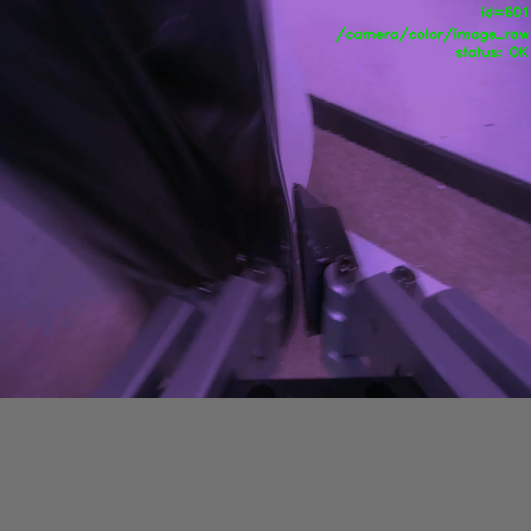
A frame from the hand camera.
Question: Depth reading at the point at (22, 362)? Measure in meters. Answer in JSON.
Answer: {"estimate_m": 0.416}

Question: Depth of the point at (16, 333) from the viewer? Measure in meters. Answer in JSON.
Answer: {"estimate_m": 0.435}

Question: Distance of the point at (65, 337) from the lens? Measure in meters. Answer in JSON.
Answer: {"estimate_m": 0.424}

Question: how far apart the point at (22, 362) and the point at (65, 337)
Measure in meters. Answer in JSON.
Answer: {"estimate_m": 0.066}

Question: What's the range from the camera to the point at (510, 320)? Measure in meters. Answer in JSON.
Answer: {"estimate_m": 0.401}

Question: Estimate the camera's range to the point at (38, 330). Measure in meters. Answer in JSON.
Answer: {"estimate_m": 0.433}

